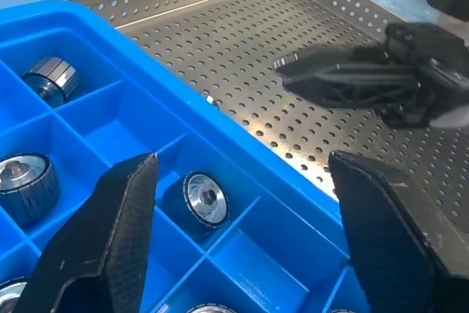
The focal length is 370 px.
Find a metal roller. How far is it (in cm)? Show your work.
Pixel: (22, 183)
Edges: (4, 158), (49, 210)
Size in pixels = sqrt((49 - 4)^2 + (210 - 158)^2) = 69 px
Actual size ≈ 3.5 cm
Distance = focal length * actual size / size in pixels = 370 * 3.5 / 69 = 18.8 cm
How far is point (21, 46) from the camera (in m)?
0.229
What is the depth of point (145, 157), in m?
0.094
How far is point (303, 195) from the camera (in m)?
0.192
